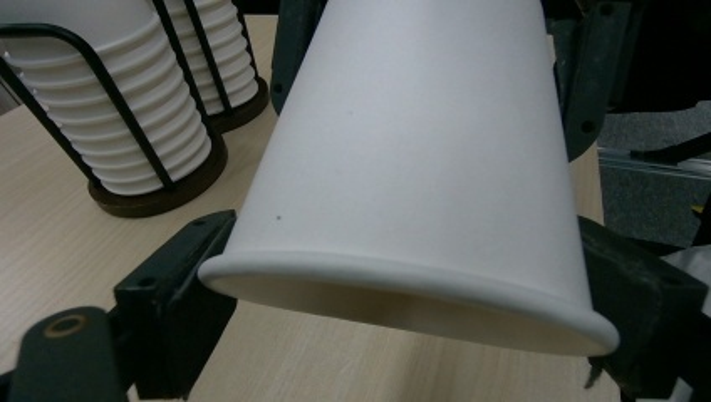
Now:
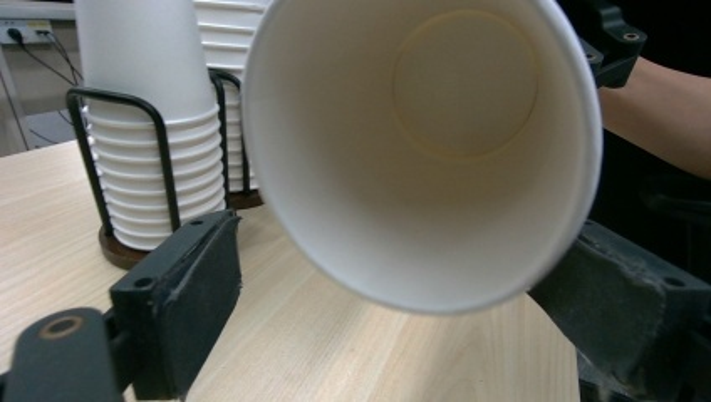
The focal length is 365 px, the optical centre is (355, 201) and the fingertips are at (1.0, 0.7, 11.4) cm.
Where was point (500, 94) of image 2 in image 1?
out of view
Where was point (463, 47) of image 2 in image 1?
out of view
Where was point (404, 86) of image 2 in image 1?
out of view
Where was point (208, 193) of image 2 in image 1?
[181, 121]
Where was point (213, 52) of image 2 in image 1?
out of view
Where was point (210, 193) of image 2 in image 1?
[183, 121]
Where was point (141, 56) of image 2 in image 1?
out of view
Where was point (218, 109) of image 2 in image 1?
[160, 19]
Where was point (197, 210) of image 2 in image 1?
[173, 143]
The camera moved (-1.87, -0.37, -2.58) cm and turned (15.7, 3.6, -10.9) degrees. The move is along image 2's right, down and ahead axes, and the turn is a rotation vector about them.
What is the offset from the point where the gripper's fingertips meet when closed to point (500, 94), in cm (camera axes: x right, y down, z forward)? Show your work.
In image 1: out of view, so can't triangulate
Estimated depth ≈ 14.0 cm
Right of the camera = (x - centre x) × depth / focal length = (500 - 355) × 14.0 / 365 = 5.6 cm
Down from the camera = (y - centre y) × depth / focal length = (94 - 201) × 14.0 / 365 = -4.1 cm
From the fingertips = (right, down, depth) - fingertips = (5.6, -4.1, 14.0) - (1.0, 0.7, 11.4) = (4.6, -4.8, 2.6) cm
Is that point where the fingertips would close? no
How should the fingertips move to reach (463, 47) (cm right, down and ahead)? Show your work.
In image 1: out of view, so can't triangulate
Estimated depth ≈ 13.7 cm
Right of the camera = (x - centre x) × depth / focal length = (463 - 355) × 13.7 / 365 = 4.1 cm
Down from the camera = (y - centre y) × depth / focal length = (47 - 201) × 13.7 / 365 = -5.8 cm
From the fingertips = (right, down, depth) - fingertips = (4.1, -5.8, 13.7) - (1.0, 0.7, 11.4) = (3.1, -6.5, 2.3) cm
Is that point where the fingertips would close? no
